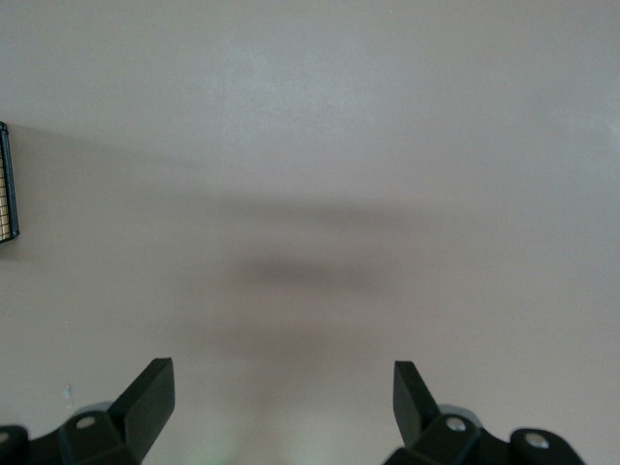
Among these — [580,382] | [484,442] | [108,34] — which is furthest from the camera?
[580,382]

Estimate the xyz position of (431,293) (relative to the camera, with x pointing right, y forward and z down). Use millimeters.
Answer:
(183, 574, 91)

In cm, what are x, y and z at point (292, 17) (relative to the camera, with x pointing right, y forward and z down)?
(-2.6, 47.5, -27.6)

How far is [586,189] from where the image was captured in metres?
0.544

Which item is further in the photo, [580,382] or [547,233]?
[580,382]

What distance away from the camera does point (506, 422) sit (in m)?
0.638

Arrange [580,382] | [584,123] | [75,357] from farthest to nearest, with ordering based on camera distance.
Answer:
[580,382], [75,357], [584,123]

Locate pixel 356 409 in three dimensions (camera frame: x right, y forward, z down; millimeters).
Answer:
(74, 619, 291)

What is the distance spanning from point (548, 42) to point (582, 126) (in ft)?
0.414

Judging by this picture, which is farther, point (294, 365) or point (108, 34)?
point (294, 365)

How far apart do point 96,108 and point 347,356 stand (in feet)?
1.667

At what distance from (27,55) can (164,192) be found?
0.772 ft

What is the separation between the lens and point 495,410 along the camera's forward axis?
631mm

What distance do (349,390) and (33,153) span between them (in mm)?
580

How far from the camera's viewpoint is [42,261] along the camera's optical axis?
0.539 m

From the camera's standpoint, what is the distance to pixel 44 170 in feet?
1.668

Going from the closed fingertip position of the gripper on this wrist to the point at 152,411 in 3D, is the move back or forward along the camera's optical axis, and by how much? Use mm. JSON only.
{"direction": "back", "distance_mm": 33}

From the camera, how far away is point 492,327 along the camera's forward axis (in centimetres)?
59.3

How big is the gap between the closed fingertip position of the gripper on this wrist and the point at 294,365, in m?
0.457

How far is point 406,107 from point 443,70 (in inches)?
2.63

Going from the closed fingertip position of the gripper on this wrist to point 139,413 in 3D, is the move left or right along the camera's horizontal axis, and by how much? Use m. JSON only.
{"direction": "left", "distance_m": 0.045}

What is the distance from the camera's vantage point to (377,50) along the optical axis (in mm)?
488

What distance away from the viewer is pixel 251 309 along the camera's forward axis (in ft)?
1.866

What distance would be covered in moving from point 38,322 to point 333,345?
45.1 centimetres

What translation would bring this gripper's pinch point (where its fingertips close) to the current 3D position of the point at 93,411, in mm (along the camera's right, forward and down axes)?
(-60, -44, -2)

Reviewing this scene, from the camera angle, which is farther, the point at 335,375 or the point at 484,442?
the point at 335,375

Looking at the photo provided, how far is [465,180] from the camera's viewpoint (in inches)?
21.03
